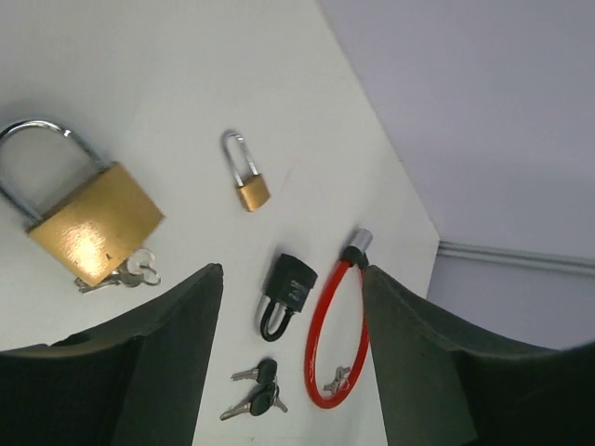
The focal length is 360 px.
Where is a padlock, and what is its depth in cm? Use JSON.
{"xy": [253, 190], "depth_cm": 33.7}
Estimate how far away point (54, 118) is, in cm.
21.3
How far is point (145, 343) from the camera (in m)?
0.077
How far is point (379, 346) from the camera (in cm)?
12.3
